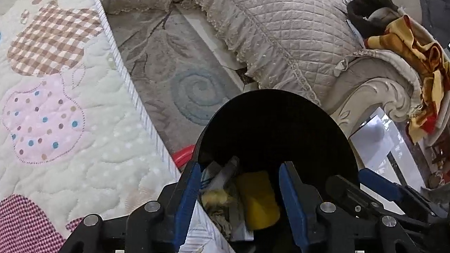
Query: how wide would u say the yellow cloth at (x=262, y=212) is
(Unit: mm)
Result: Roughly 54 millimeters.
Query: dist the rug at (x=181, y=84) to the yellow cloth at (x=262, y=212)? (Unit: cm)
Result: Roughly 59.2 centimeters.
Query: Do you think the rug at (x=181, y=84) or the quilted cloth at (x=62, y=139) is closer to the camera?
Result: The quilted cloth.
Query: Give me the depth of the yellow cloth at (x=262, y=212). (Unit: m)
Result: Roughly 0.314 meters.
